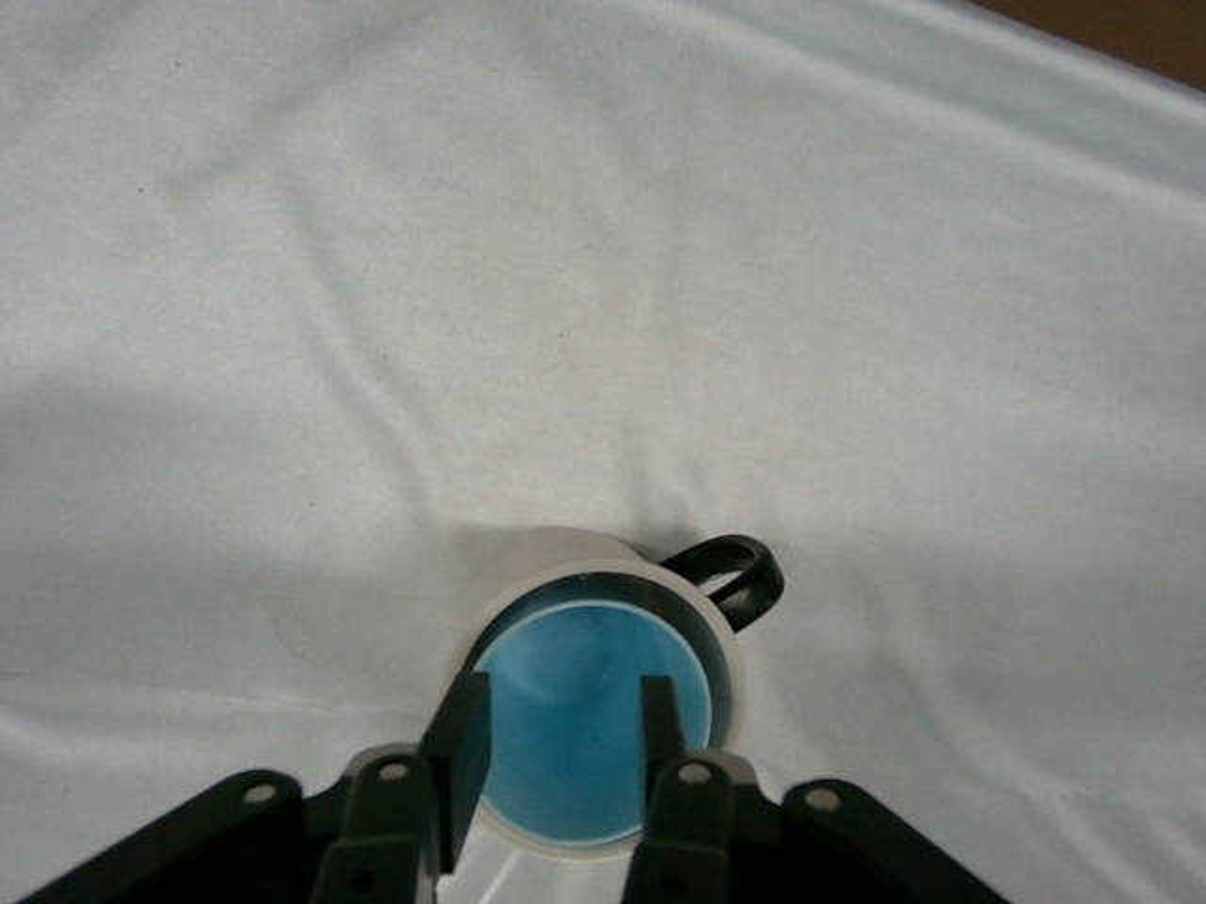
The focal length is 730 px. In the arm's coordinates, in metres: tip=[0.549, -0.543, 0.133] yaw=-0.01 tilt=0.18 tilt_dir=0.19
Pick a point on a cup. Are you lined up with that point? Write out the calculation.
Cup: pixel (585, 791)
Going straight down, the gripper lands at: (535, 630)
Error right in the picture ≈ 0.010 m
Error up in the picture ≈ -0.036 m
Picture right, in the arm's axes = (cos(yaw), sin(yaw)) = (cos(-0.01), sin(-0.01)) = (1.000, -0.010)
Picture up, in the arm's axes = (-sin(yaw), cos(yaw)) = (0.010, 1.000)
Move = error right × picture right + error up × picture up = 0.010 × (1.000, -0.010) + (-0.036) × (0.010, 1.000) = (0.010, -0.036) m
New position = tip + move = (0.549, -0.543) + (0.010, -0.036) = (0.559, -0.579) m
Distance to move = √(0.010² + (-0.036)²) = 0.037 m
Lined up (within 0.02 m)? 0.037 ≥ 0.02, so no
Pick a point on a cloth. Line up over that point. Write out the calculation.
Cloth: pixel (383, 287)
Going straight down, the gripper lands at: (535, 630)
Error right in the picture ≈ -0.052 m
Error up in the picture ≈ 0.123 m
Picture right, in the arm's axes = (cos(yaw), sin(yaw)) = (cos(-0.01), sin(-0.01)) = (1.000, -0.010)
Picture up, in the arm's axes = (-sin(yaw), cos(yaw)) = (0.010, 1.000)
Move = error right × picture right + error up × picture up = -0.052 × (1.000, -0.010) + 0.123 × (0.010, 1.000) = (-0.051, 0.124) m
New position = tip + move = (0.549, -0.543) + (-0.051, 0.124) = (0.498, -0.419) m
Distance to move = √((-0.051)² + 0.124²) = 0.134 m
Lined up already (within 0.02 m)? 0.134 ≥ 0.02, so no
